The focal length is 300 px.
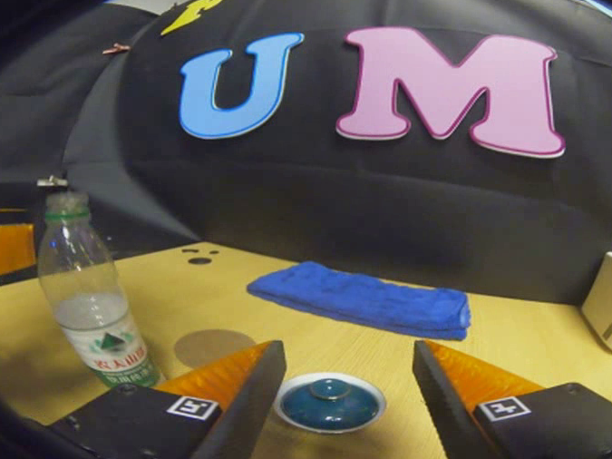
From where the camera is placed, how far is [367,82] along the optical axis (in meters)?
0.481

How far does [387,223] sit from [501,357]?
1.120 feet

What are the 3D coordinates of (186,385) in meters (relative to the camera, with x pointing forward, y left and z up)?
(0.095, 0.052, -0.070)

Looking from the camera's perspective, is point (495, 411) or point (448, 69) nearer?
point (495, 411)

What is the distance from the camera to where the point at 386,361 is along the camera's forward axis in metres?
0.301

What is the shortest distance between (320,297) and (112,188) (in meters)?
0.852

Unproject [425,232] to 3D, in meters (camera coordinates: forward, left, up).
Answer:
(0.502, -0.221, -0.005)

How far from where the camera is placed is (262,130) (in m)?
0.600

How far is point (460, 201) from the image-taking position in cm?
45.7

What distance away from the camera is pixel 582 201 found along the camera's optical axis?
33.4 centimetres

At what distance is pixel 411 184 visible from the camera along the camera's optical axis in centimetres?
49.1

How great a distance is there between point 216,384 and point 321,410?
134mm

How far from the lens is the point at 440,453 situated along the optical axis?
0.147 meters

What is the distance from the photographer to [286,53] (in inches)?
21.53

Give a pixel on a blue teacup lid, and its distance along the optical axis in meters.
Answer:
(329, 402), 0.193 meters

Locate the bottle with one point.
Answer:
(89, 304)

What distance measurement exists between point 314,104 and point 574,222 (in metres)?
0.567

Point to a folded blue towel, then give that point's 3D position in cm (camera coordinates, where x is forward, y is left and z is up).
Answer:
[364, 299], at (45.3, -9.3, -13.1)

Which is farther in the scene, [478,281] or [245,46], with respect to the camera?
[245,46]

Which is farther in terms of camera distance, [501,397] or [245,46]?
[245,46]
